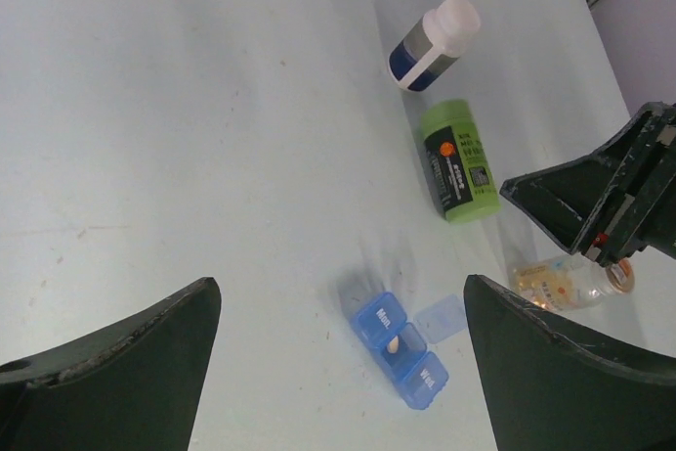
The green bottle is located 248 millimetres from the end effector's fingertips.
The separation between the fingertips and the blue pill box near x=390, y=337 measures 175 millimetres.
